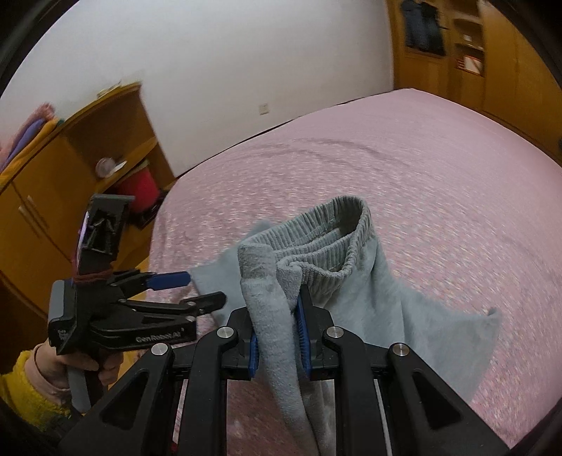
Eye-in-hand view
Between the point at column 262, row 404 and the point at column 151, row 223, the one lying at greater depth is the point at column 151, row 223.
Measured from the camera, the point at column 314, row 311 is 0.095 meters away.
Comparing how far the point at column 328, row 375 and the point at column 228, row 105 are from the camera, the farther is the point at column 228, row 105.
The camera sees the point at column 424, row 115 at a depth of 0.657 meters.
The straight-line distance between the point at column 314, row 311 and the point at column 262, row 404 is 0.177 meters.
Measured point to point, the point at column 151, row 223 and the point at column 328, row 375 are 1.274 meters apart.
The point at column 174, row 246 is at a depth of 0.375 meters.
